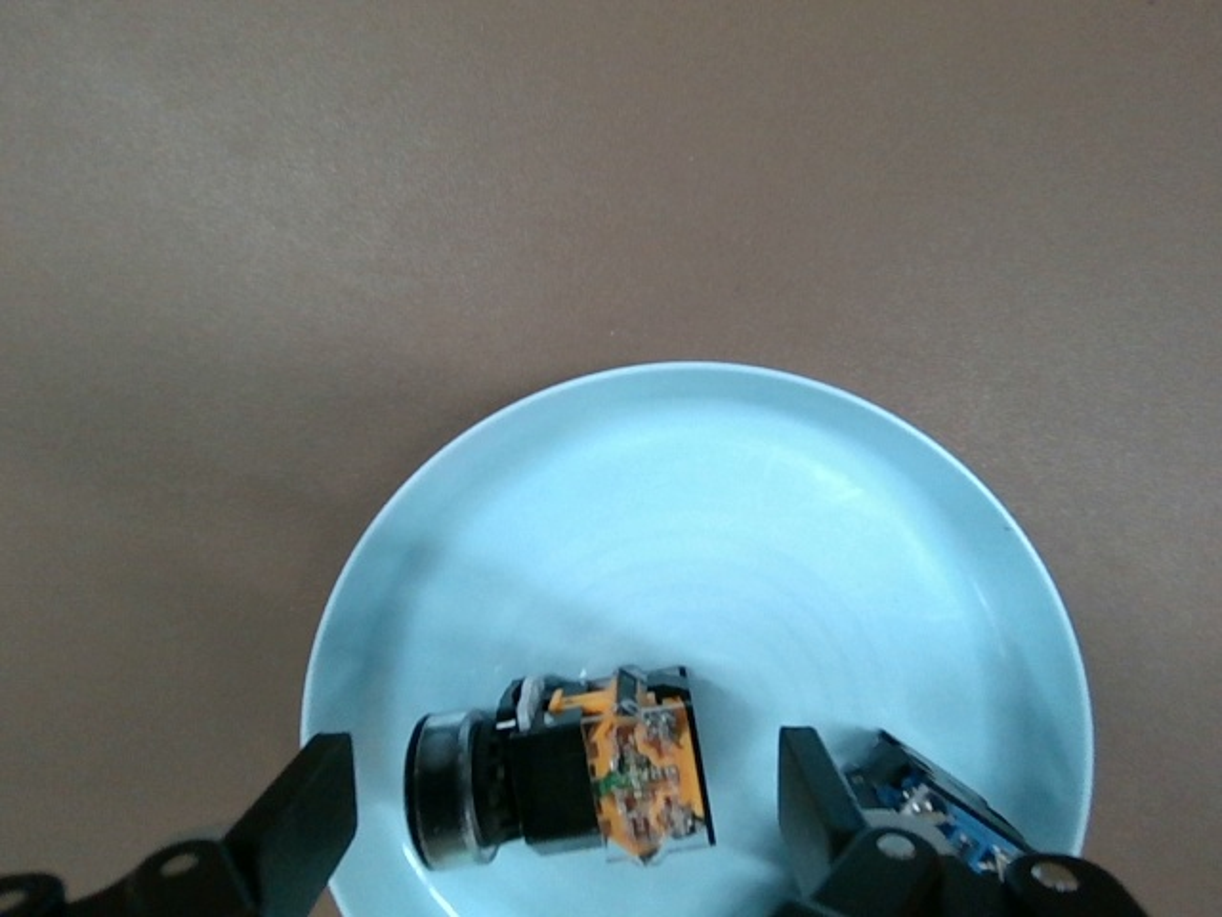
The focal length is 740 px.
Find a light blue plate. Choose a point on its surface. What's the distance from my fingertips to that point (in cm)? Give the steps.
Where the fingertips would meet: at (570, 746), depth ≈ 16.4 cm
Light blue plate: at (739, 524), depth ≈ 18.4 cm
Ahead = object depth − fingertip depth = 18.4 − 16.4 = 2.0 cm
Right of the fingertips ≈ 4.1 cm
Down from the fingertips ≈ -4.8 cm
Distance = √(ahead² + right² + down²) = √(2.0² + 4.1² + (-4.8)²) = 6.6 cm
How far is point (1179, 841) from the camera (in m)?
0.19
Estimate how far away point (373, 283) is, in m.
0.19
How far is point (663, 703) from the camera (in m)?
0.17
